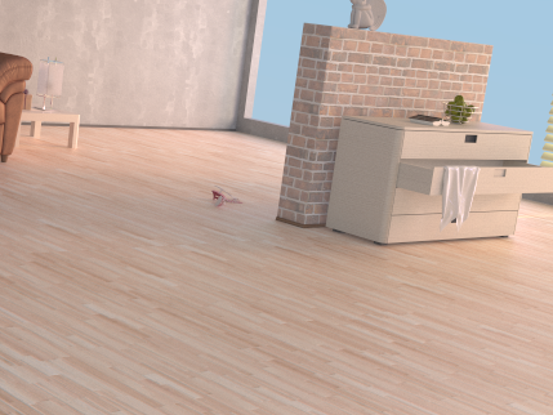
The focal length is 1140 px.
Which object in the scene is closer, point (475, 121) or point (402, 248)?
point (402, 248)

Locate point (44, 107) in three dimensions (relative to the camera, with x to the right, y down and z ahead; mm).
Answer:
(-1652, -713, 8060)

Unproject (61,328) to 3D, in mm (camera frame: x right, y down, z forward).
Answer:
(-698, 391, 3658)

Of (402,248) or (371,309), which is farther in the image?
(402,248)

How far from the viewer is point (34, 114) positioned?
771 cm

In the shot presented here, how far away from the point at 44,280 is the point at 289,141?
2205 mm

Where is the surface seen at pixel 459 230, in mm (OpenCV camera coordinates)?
(981, 124, 6271)

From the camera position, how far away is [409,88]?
6445 mm

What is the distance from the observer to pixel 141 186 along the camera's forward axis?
6728 millimetres

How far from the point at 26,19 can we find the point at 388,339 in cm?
561

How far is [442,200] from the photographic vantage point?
18.8ft

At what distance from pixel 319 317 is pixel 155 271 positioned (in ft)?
2.50

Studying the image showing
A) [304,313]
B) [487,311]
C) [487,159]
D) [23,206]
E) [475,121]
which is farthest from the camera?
[475,121]

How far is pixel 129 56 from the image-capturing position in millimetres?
9587

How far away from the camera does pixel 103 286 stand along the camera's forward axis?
4.26m

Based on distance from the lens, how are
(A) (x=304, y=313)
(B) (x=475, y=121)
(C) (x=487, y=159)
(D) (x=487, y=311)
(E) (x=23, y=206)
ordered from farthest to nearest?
(B) (x=475, y=121) > (C) (x=487, y=159) > (E) (x=23, y=206) > (D) (x=487, y=311) > (A) (x=304, y=313)

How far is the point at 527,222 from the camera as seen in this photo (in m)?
7.35

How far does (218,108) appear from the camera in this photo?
1042cm

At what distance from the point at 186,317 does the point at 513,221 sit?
10.2 feet

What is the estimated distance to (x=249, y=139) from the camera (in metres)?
10.0

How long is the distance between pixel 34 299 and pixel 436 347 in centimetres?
142

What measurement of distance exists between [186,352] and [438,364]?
2.87 feet
